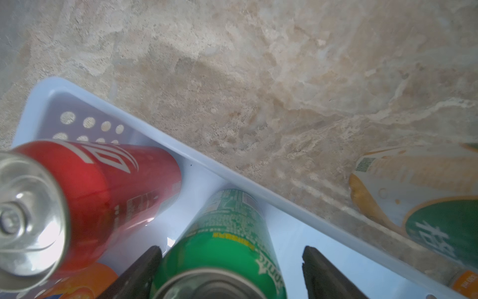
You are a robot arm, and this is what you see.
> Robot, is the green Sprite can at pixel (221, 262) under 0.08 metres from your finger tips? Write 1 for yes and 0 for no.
1
